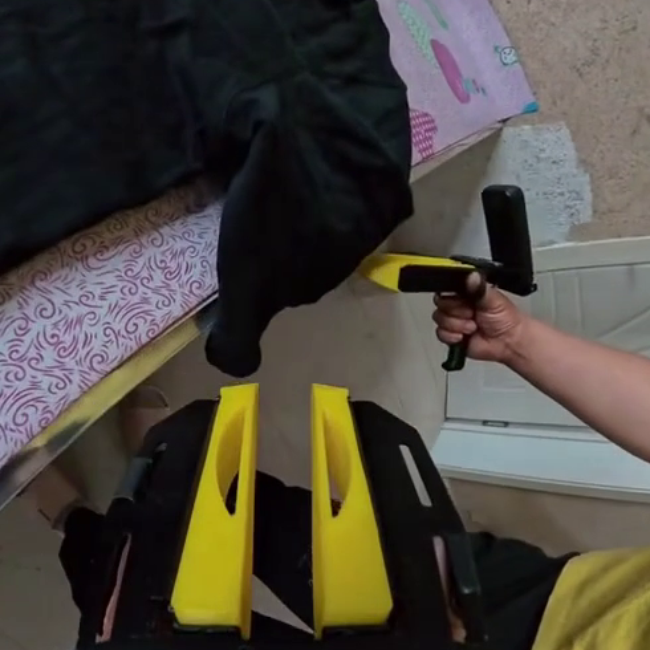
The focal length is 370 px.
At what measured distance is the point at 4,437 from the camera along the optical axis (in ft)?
0.423

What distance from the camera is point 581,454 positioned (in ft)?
5.136

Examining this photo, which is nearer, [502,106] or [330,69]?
[330,69]

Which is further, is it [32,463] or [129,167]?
[129,167]

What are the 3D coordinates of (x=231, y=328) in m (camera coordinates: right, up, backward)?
(-0.057, -0.001, -0.224)

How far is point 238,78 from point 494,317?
1.078 feet

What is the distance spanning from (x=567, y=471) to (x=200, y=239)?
1979 millimetres

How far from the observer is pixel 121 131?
178 mm

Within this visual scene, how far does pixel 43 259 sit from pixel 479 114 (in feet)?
2.832

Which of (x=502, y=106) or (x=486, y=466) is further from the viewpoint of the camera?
(x=486, y=466)

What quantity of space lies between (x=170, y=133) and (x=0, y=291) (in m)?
0.130

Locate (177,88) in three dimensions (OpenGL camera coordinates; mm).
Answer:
(-89, 154, -203)

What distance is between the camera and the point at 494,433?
1.898 metres

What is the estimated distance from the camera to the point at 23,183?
0.459ft

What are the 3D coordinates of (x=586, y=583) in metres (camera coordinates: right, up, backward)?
(0.304, -0.268, -0.291)

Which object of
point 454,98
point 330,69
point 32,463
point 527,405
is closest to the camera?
point 32,463

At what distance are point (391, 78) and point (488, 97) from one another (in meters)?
0.569

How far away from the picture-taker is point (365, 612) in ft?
0.179

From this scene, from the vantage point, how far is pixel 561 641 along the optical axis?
24.5cm

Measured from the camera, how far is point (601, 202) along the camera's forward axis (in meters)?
0.863

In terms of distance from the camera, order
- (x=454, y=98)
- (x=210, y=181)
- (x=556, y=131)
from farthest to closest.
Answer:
(x=556, y=131) → (x=454, y=98) → (x=210, y=181)

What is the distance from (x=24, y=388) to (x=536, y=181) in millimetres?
1189

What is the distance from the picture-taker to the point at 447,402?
2.074 m
